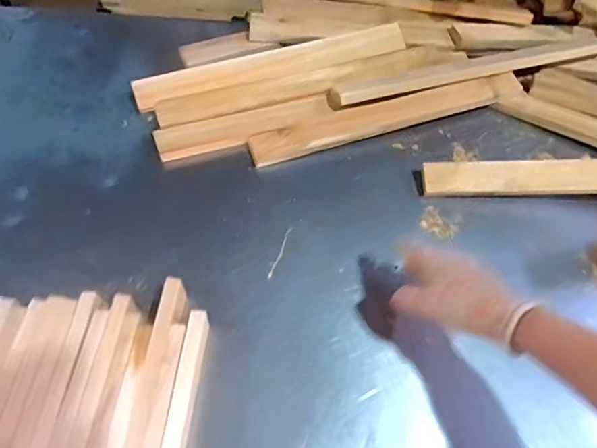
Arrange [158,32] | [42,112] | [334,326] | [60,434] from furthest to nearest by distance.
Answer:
[158,32] → [42,112] → [334,326] → [60,434]

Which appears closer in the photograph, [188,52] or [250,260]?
[250,260]

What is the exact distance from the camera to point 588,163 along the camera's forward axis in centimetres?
71.4

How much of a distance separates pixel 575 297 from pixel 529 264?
74 mm

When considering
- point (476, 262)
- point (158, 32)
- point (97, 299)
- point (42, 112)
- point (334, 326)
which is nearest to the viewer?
point (97, 299)

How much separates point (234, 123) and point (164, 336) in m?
0.373

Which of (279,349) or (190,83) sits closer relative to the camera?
(279,349)

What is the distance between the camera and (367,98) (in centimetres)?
72.8

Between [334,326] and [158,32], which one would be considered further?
[158,32]

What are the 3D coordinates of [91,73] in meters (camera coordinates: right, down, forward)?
(-0.368, -0.268, 0.793)

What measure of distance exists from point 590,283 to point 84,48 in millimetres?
934

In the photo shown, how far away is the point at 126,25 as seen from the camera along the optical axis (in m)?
0.852

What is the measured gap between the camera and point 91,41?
826 mm

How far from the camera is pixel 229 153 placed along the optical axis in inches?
28.09

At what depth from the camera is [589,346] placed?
0.365m

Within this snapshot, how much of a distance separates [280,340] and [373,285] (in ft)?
0.493

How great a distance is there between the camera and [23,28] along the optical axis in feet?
2.771

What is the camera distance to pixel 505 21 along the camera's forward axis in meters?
0.876

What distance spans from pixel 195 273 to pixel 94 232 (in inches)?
6.45

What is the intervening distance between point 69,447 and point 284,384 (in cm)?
23.7

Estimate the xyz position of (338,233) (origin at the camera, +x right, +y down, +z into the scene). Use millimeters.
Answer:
(60, 13, 656)

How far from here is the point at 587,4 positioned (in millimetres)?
860

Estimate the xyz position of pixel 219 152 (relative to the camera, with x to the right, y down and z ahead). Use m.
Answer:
(-0.126, -0.115, 0.713)
